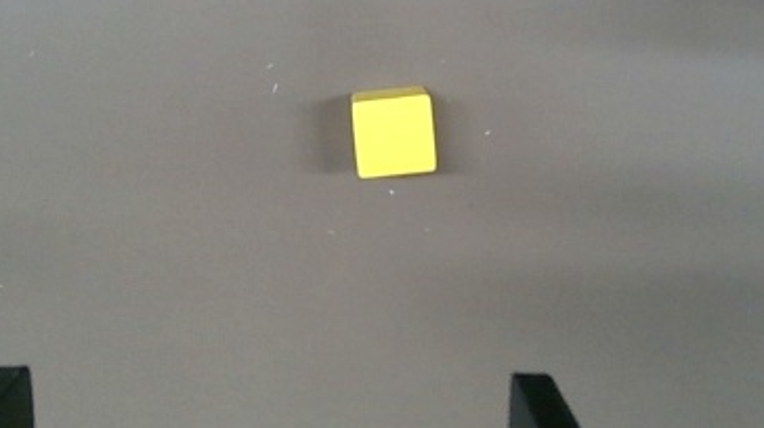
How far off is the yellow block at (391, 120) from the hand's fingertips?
13.8 in
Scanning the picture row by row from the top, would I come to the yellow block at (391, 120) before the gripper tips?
yes
